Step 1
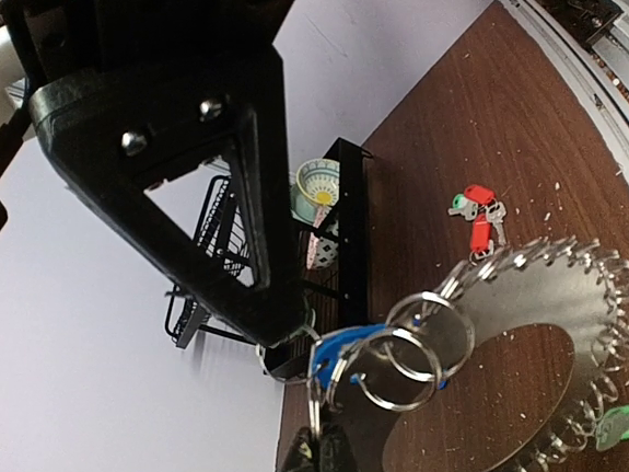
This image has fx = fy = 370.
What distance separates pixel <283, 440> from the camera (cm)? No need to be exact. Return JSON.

{"value_cm": 64}

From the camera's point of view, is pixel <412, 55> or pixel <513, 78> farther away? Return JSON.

{"value": "pixel <412, 55>"}

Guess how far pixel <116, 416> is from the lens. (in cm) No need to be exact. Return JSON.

{"value_cm": 56}

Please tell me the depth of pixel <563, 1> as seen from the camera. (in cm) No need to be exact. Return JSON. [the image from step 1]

{"value_cm": 31}

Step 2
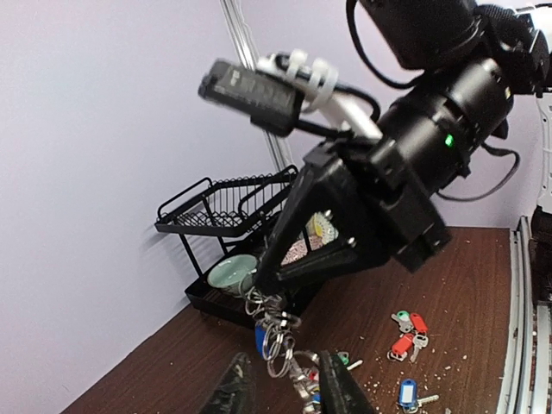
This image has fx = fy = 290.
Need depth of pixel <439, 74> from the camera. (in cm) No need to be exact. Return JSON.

{"value_cm": 14}

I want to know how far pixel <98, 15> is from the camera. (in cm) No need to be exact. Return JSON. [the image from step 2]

{"value_cm": 48}

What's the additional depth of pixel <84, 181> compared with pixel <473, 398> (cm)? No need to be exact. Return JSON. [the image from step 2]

{"value_cm": 23}

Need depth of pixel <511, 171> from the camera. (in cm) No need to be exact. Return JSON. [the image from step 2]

{"value_cm": 53}

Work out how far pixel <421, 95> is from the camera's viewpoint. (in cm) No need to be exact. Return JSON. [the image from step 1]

{"value_cm": 62}

